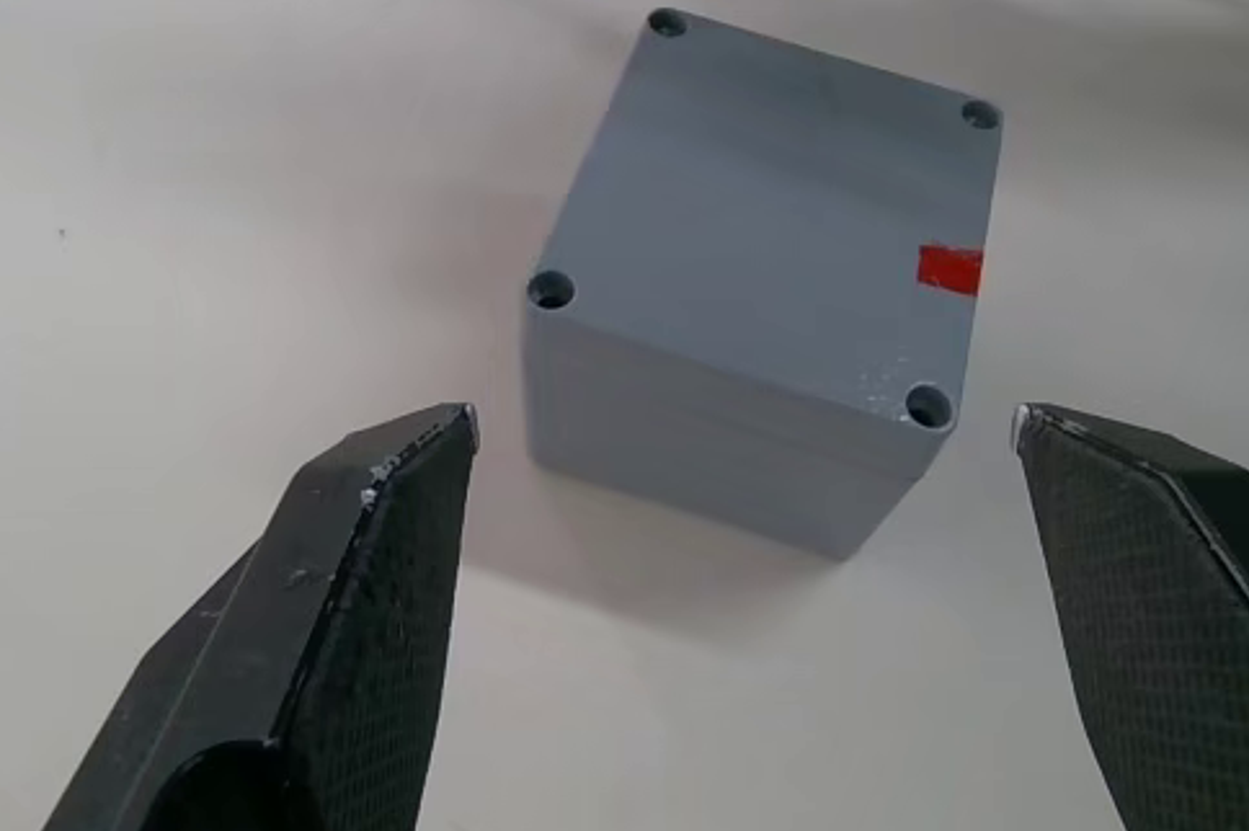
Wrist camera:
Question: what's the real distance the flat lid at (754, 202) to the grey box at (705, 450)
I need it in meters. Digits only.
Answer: 0.044

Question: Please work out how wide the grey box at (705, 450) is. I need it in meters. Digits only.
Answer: 0.070

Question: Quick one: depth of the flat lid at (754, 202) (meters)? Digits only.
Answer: 0.175

